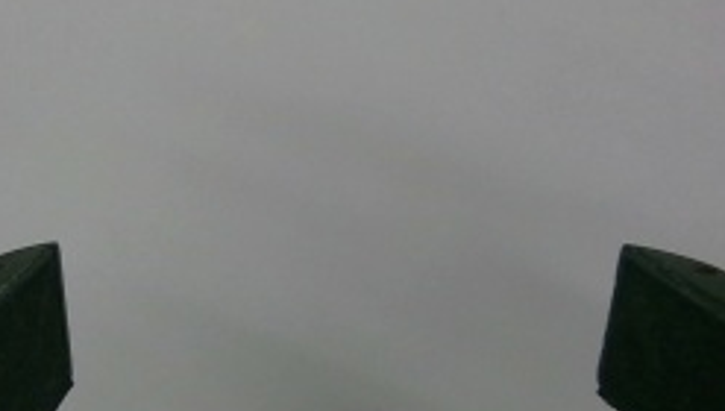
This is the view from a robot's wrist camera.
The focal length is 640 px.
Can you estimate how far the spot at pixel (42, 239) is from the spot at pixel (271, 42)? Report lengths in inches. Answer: Close to 3.6 in.
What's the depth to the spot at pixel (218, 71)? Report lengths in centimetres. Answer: It's 18.9 cm away.
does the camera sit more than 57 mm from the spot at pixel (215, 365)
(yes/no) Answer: Yes
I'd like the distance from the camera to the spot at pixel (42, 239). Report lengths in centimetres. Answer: The spot at pixel (42, 239) sits about 14.9 cm away.
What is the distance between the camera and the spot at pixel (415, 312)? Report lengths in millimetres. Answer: Looks like 157 mm.
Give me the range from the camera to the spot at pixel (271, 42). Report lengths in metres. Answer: 0.200 m.
